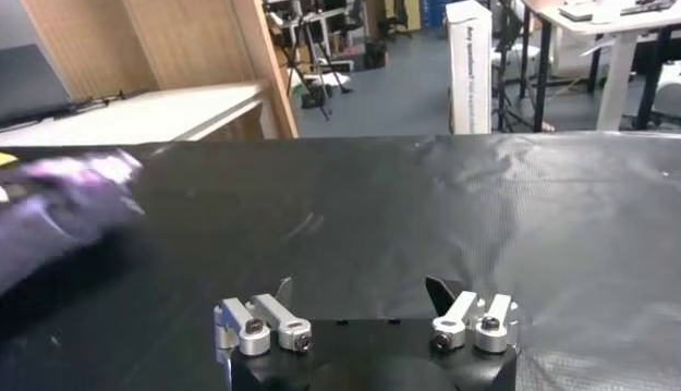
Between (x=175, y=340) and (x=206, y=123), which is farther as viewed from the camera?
(x=206, y=123)

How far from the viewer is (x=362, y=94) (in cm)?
394.6

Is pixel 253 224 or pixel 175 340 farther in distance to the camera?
pixel 253 224

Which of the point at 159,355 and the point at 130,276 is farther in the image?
the point at 130,276

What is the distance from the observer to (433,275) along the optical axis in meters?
0.31

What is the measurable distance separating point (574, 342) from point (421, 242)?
0.491 feet

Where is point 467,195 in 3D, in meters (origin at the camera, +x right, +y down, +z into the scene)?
(0.145, 0.000, 0.406)

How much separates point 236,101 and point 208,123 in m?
0.15

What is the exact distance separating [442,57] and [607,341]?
497.1 centimetres

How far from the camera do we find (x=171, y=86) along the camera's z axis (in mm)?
1698

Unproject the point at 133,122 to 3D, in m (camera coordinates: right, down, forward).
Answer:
(-0.645, -0.227, 1.117)

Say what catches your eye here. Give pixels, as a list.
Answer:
- blurred lavender mass (52,207)

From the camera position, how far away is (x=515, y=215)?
0.36m

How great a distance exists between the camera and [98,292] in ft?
1.24

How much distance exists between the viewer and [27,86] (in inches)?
55.98

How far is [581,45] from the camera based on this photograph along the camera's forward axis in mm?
2860

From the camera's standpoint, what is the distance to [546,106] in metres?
2.66

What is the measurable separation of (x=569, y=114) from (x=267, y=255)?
2738 millimetres
